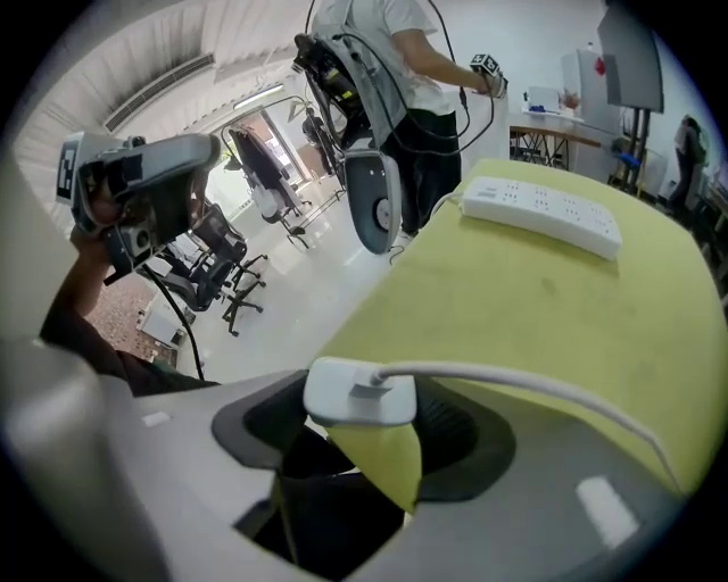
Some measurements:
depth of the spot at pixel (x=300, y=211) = 291.2 centimetres
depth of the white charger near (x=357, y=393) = 7.6 centimetres
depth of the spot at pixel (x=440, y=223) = 23.9 centimetres
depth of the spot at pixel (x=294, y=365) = 118.5 centimetres
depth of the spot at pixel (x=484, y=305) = 14.9 centimetres
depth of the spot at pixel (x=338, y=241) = 189.1 centimetres
